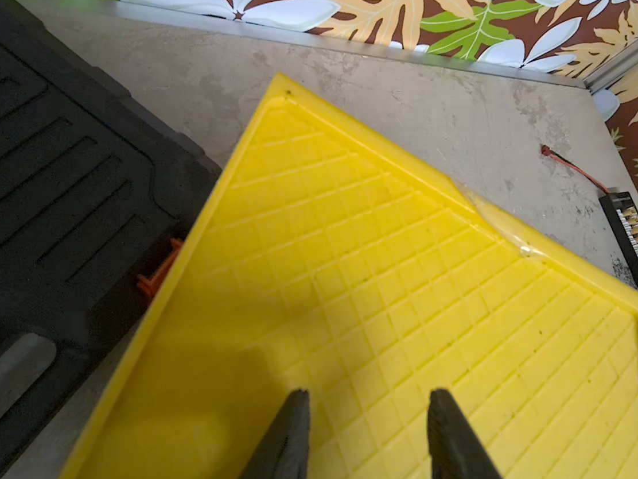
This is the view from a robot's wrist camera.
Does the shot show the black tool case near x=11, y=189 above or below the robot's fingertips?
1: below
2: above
2
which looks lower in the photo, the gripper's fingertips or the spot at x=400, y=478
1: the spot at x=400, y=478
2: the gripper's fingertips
1
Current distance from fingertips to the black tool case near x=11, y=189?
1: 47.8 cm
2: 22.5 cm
2
